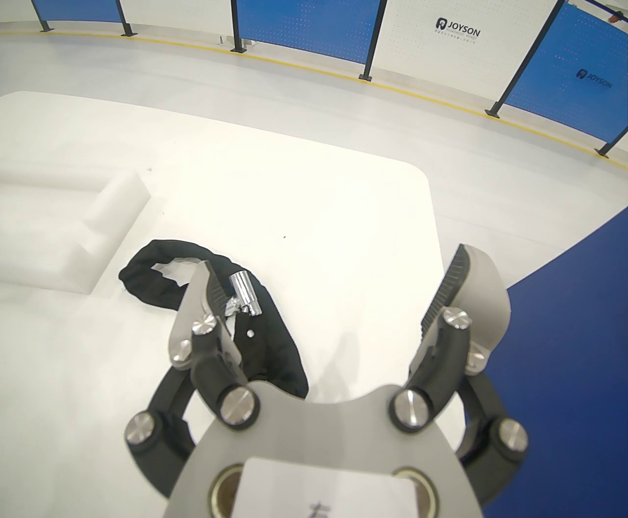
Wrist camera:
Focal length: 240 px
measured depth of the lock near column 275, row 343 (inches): 8.7
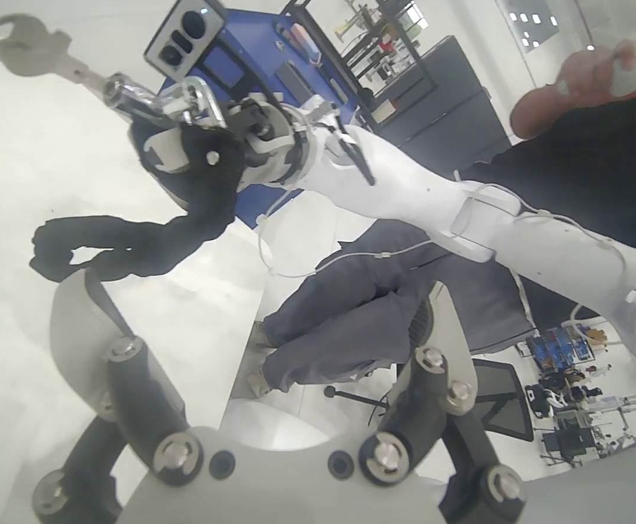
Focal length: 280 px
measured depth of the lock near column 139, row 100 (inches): 5.1
